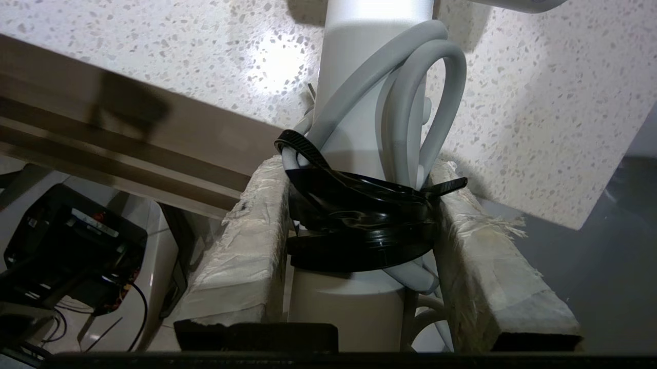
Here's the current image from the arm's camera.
Depth of the spot at (x=209, y=205) from the viewer? Answer: approximately 69.5 centimetres
Hey, which is nearer the camera, the spot at (x=194, y=176) or the spot at (x=487, y=177)? Answer: the spot at (x=487, y=177)
Could you estimate how far the spot at (x=561, y=73) is from the camera? Answer: approximately 22.1 centimetres
What depth would a depth sensor at the camera report for the spot at (x=434, y=86)? Answer: approximately 21.2 centimetres
From this vantage point, how far off is the spot at (x=213, y=88)? Answer: approximately 21.2 centimetres
